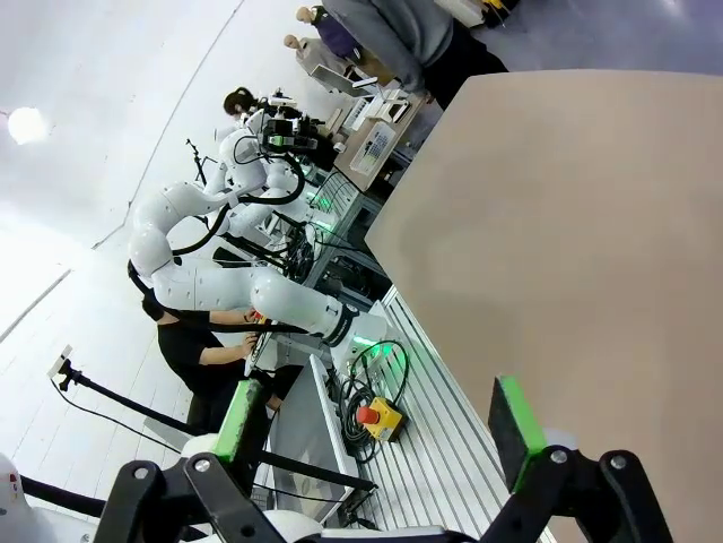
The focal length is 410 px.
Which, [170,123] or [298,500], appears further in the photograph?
[170,123]

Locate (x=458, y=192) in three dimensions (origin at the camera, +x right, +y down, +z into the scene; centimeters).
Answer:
(21.0, -18.9, 86.6)

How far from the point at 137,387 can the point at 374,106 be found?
248.9 centimetres

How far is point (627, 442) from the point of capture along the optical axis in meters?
0.326

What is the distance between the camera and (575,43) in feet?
7.120

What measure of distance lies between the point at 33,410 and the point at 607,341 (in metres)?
2.657

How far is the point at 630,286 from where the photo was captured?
0.406 m

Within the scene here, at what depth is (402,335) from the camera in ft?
3.533

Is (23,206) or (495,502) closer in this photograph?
(495,502)

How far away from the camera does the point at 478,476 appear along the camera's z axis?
64.0 centimetres

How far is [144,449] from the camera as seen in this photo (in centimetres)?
209.5

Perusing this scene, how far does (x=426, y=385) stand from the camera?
89.4cm

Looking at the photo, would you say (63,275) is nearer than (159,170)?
Yes

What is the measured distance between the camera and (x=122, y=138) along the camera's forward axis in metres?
3.139

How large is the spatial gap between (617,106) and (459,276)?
41.2 cm

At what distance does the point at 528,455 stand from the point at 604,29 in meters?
2.890

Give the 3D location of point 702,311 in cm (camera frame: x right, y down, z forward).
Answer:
(34.5, 3.3, 31.0)
